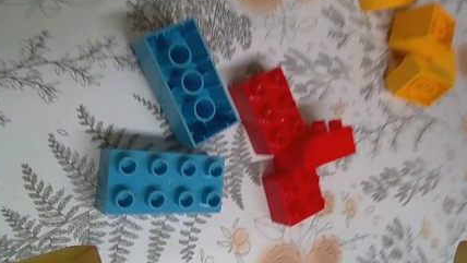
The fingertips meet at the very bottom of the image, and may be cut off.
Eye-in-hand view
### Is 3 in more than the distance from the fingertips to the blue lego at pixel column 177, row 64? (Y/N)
N

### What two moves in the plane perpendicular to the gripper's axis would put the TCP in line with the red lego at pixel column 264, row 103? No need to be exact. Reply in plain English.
To center the red lego at pixel column 264, row 103 on the tool axis, the gripper moves 1 cm left and 4 cm down.

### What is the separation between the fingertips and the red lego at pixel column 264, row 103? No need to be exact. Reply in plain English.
The distance from the fingertips to the red lego at pixel column 264, row 103 is 17 cm.

